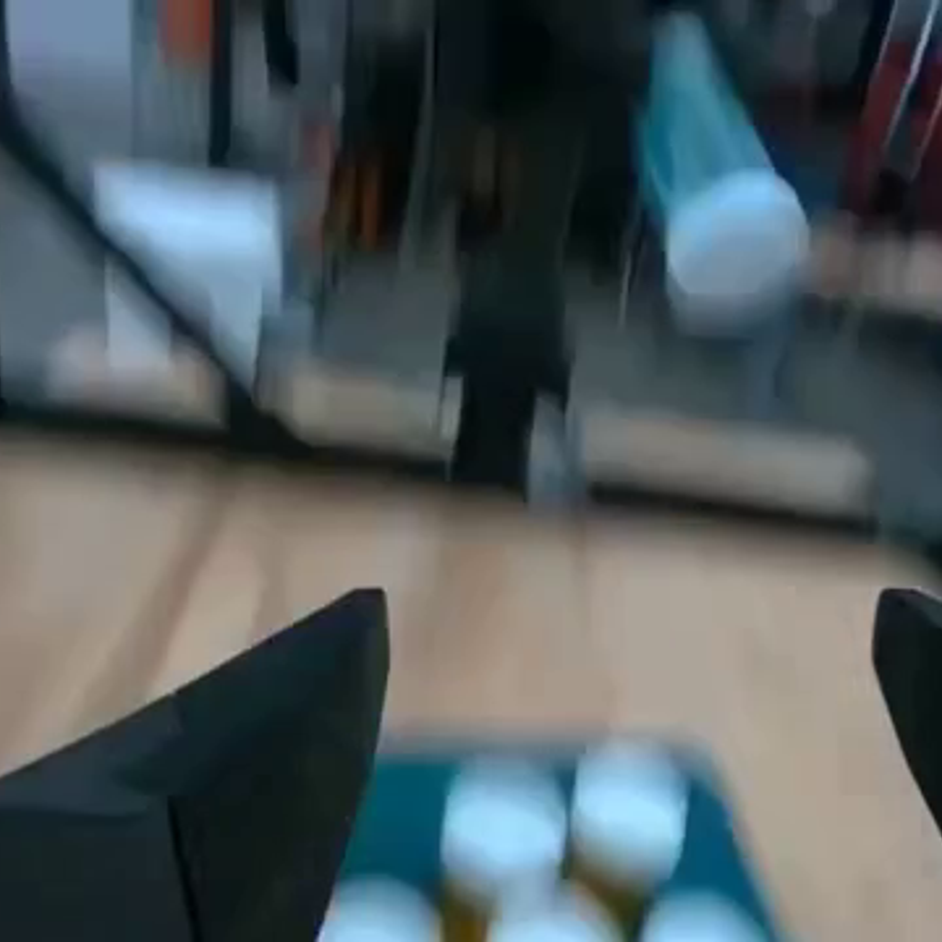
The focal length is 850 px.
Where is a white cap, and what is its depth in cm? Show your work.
Pixel: (506, 815)
Edge pixels: (443, 833), (566, 833)
Apparent size = 566 - 443 = 123 px
Real size ~ 4.4 cm
Distance from the camera = focal length * real size / apparent size = 850 * 4.4 / 123 = 30.4 cm
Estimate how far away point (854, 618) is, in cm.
60.5
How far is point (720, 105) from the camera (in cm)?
19.5
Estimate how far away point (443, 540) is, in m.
0.585
